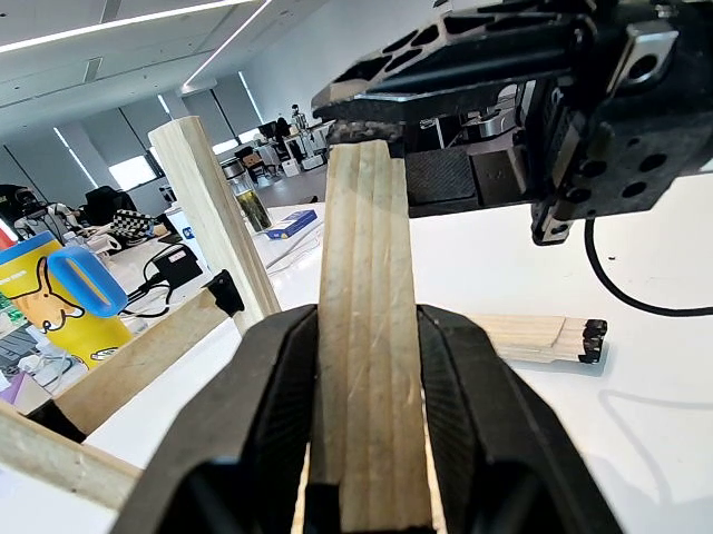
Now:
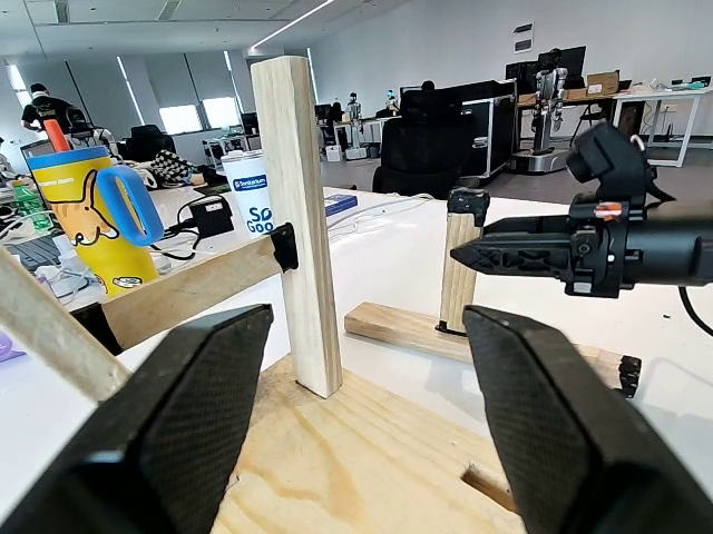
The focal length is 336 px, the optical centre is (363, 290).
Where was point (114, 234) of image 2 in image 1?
[79, 312]
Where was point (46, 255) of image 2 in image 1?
[25, 345]
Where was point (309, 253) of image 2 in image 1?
[250, 292]
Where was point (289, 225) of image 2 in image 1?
[224, 272]
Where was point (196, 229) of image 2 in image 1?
[166, 282]
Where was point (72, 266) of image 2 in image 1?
[52, 351]
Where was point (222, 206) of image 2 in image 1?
[185, 253]
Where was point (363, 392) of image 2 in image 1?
hidden
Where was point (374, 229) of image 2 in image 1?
hidden
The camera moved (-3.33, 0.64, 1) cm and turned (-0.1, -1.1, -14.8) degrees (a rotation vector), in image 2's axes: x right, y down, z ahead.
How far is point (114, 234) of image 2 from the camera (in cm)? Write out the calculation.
Same point in image 1: (79, 312)
Lens distortion: small
With the camera's turn undone = (79, 312) rotated by (0.1, 1.1, 14.8) degrees = (94, 240)
Parallax in x = 94 - 114 = -20 px
Pixels from centre = 94 - 363 = -269 px
Depth = (focal length * move right - pixels from centre * move ahead) / parallax = (336 * (-3.33) - (-269) * 1) / (-20) = (-1118.88 - (-269)) / (-20) = -849.88 / (-20) = 42.5 cm
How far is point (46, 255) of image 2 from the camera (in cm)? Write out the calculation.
Same point in image 1: (25, 345)
Lens distortion: small
With the camera's turn undone = (25, 345) rotated by (0.1, 1.1, 14.8) degrees = (35, 258)
Parallax in x = 35 - 46 = -11 px
Pixels from centre = 35 - 363 = -328 px
Depth = (focal length * move right - pixels from centre * move ahead) / parallax = (336 * (-3.33) - (-328) * 1) / (-11) = (-1118.88 - (-328)) / (-11) = -790.88 / (-11) = 71.9 cm
